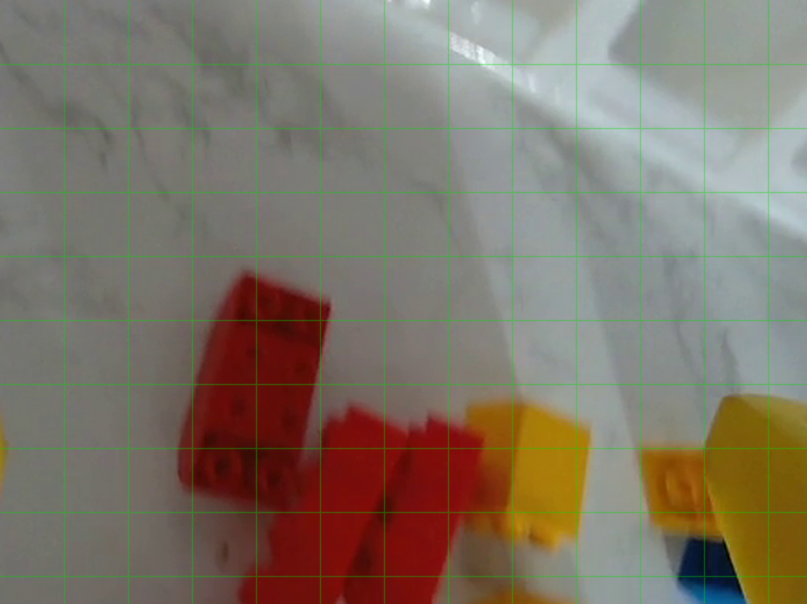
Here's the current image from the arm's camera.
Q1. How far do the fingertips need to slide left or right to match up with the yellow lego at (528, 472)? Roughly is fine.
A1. 58 millimetres to the right

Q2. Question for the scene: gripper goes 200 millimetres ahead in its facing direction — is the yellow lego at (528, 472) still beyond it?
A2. No

